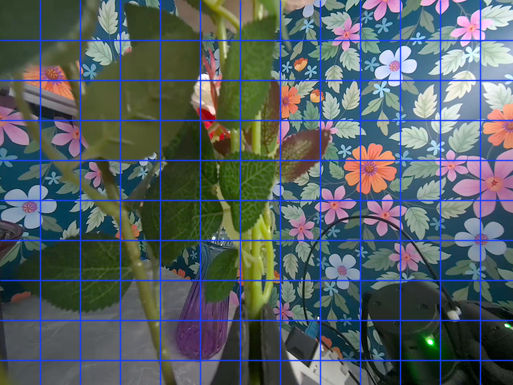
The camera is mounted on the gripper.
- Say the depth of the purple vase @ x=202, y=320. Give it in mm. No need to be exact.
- From the lens, the purple vase @ x=202, y=320 is about 417 mm away.
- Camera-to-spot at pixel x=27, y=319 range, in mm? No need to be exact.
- From the lens, the spot at pixel x=27, y=319 is about 408 mm away.
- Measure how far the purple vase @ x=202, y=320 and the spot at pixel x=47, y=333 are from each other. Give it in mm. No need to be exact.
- distance from the purple vase @ x=202, y=320 to the spot at pixel x=47, y=333 is roughly 281 mm
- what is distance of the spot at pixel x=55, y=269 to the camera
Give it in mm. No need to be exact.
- Relative to the camera, the spot at pixel x=55, y=269 sits at a depth of 89 mm.
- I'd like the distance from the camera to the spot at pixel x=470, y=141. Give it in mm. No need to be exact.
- Relative to the camera, the spot at pixel x=470, y=141 sits at a depth of 483 mm.
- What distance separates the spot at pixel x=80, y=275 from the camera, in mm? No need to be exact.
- From where the picture was taken, the spot at pixel x=80, y=275 is about 91 mm away.
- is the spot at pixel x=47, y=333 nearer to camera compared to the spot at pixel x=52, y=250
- no
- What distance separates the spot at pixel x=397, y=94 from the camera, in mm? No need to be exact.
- The camera sees the spot at pixel x=397, y=94 at a depth of 535 mm.
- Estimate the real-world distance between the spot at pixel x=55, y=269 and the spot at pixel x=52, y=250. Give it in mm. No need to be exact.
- Going straight from the spot at pixel x=55, y=269 to the spot at pixel x=52, y=250 covers 8 mm.
